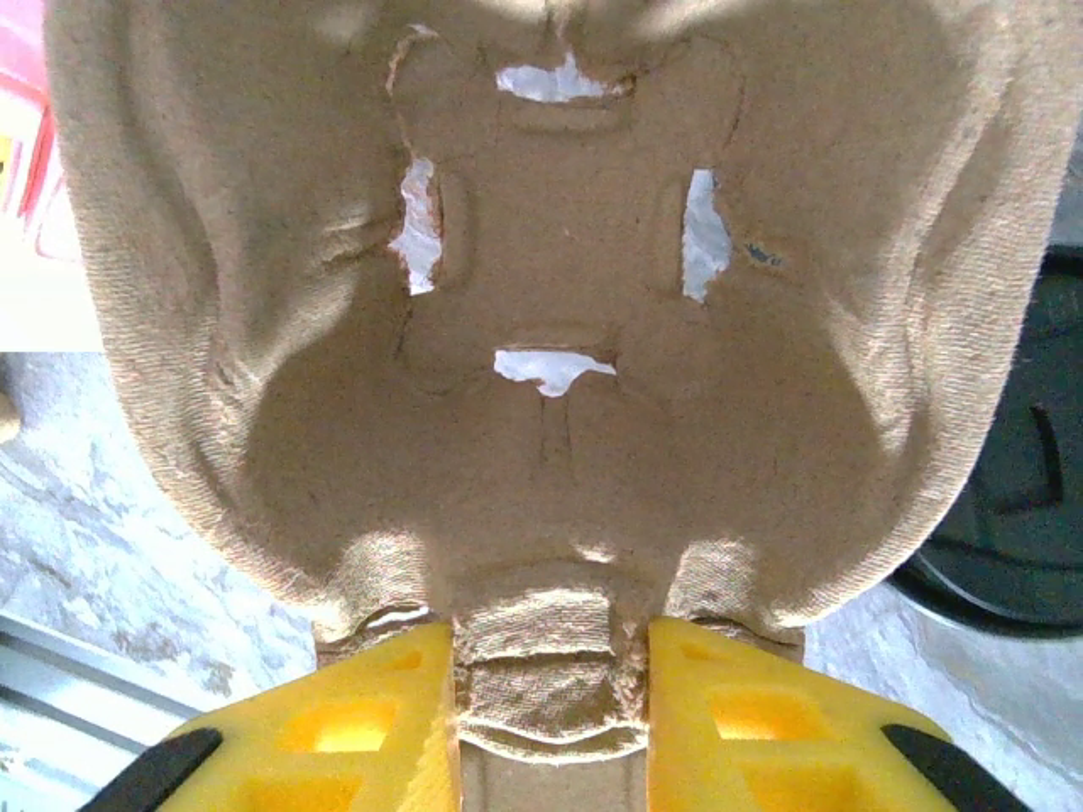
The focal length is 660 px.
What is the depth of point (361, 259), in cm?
9.2
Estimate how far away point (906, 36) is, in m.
0.066
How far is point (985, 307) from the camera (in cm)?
7.1
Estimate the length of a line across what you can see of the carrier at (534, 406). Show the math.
Actual span: about 9.8 cm
Edges: (124, 406), (994, 406)
Apparent span = 994 - 124 = 870 px
